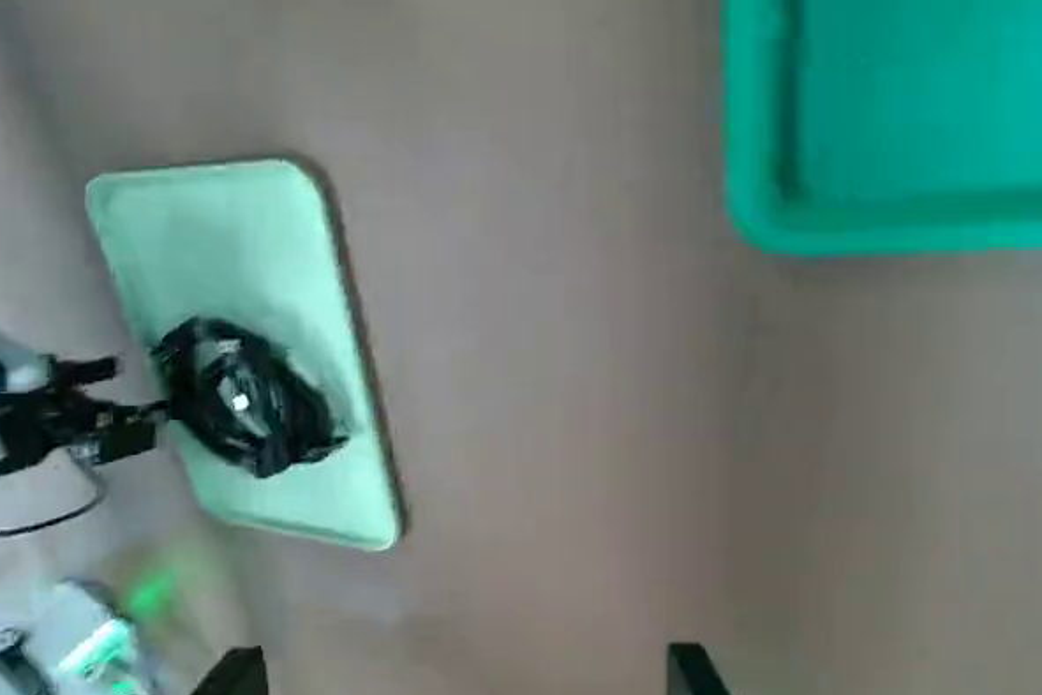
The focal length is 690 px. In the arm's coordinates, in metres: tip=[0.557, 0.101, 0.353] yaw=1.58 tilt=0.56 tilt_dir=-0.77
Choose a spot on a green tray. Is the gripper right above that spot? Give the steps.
Green tray: at (901, 110)
Where the gripper would land: (717, 251)
Offset right in the picture ≈ 0.085 m
Offset up in the picture ≈ 0.087 m
Picture right, in the arm's axes = (cos(yaw), sin(yaw)) = (cos(1.58), sin(1.58)) = (-0.009, 1.000)
Picture up, in the arm's axes = (-sin(yaw), cos(yaw)) = (-1.000, -0.009)
Move = offset right · picture right + offset up · picture up = 0.085 · (-0.009, 1.000) + 0.087 · (-1.000, -0.009) = (-0.088, 0.084) m
Target = tip + move = (0.557, 0.101) + (-0.088, 0.084) = (0.469, 0.185) m
Distance to move = √((-0.088)² + 0.084²) = 0.122 m
Lined up (within 0.02 m)? 0.122 ≥ 0.02, so no
